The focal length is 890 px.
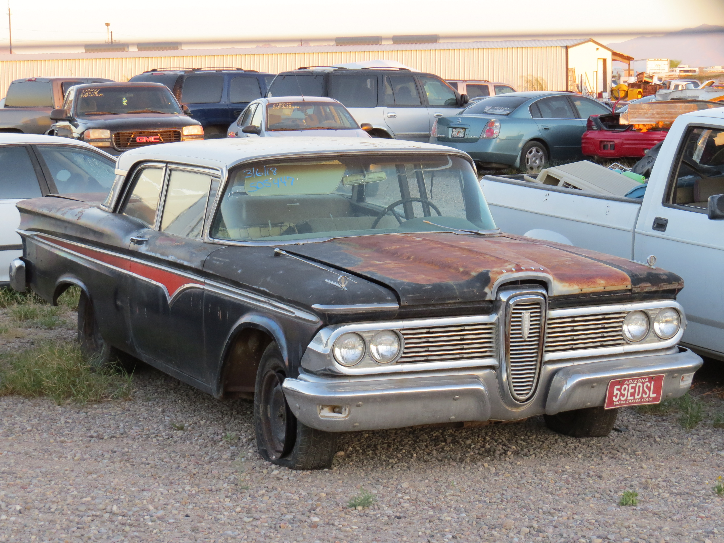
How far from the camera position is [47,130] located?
57.3 ft

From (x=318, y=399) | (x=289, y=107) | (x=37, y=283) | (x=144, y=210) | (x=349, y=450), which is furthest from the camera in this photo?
(x=289, y=107)

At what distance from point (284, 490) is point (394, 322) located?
92cm

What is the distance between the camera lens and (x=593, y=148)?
14711 millimetres

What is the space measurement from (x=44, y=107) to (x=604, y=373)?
17724 mm

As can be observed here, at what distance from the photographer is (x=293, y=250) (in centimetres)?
439

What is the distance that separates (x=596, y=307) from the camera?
13.3 feet

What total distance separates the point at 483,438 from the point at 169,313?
181 centimetres

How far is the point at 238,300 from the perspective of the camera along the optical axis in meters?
4.22

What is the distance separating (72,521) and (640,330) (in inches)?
106

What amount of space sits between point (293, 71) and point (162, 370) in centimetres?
1362

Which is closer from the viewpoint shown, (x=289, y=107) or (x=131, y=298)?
(x=131, y=298)

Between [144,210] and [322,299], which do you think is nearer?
[322,299]

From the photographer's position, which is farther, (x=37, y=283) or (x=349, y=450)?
(x=37, y=283)

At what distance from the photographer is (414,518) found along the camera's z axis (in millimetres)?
3652

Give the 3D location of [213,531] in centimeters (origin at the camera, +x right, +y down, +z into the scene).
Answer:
(-59, 104, 353)

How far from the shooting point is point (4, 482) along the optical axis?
4047 mm

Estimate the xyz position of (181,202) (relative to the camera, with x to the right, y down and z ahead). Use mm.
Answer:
(-1037, -397, 5086)

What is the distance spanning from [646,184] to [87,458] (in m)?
4.05

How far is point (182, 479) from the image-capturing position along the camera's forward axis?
13.5 feet

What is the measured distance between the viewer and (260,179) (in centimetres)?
476

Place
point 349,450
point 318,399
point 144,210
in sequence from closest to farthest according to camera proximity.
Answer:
point 318,399, point 349,450, point 144,210

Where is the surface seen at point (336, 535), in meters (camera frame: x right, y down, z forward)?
(-0.10, 1.04, 3.49)
